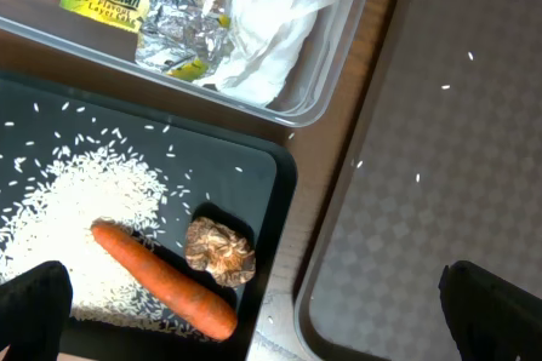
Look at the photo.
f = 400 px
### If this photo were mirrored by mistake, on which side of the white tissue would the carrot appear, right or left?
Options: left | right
right

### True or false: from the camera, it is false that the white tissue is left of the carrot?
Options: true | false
true

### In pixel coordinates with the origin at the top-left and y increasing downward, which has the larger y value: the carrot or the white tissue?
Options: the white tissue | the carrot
the carrot

